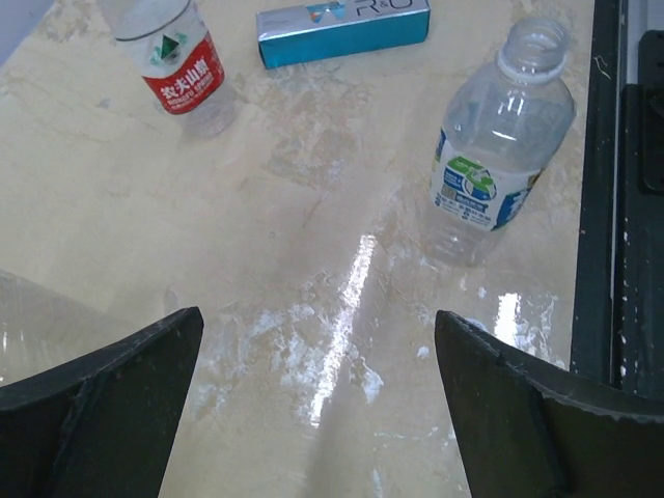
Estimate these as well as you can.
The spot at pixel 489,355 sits 98 mm from the camera.
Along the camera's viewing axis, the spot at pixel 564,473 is 67 mm out.
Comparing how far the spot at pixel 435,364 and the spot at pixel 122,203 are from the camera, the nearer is the spot at pixel 435,364.
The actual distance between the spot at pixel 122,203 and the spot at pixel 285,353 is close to 233 mm.
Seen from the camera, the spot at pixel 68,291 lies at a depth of 372 mm.
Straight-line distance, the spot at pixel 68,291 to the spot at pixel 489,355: 397 mm.
